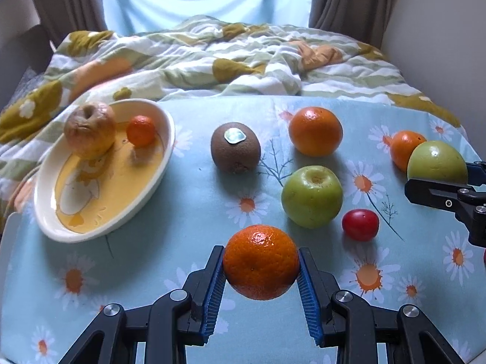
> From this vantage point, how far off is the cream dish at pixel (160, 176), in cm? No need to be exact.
I'd say 19 cm.
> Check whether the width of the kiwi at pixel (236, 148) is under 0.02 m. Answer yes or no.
No.
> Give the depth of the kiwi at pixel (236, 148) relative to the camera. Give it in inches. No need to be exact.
Its depth is about 8 in.
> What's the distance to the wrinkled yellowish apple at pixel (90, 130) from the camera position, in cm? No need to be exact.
The depth is 19 cm.
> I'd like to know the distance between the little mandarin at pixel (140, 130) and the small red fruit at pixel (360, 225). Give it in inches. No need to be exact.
Roughly 10 in.
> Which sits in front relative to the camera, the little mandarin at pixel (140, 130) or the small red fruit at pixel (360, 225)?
It's the small red fruit.
